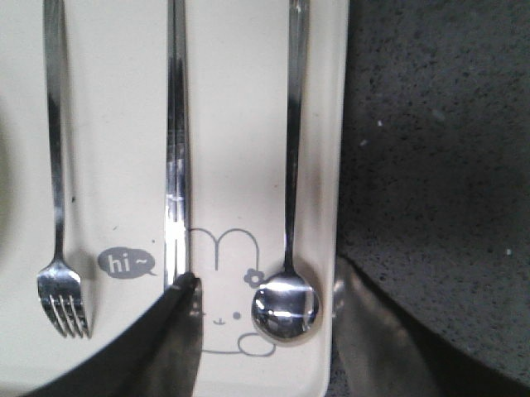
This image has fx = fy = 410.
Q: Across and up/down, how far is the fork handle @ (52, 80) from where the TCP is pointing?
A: That's 4.5 in to the left and 1.9 in up.
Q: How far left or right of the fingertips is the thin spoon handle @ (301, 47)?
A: Estimate: 0.6 in to the right.
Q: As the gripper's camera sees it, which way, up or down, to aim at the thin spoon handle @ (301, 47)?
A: Move up in the image.
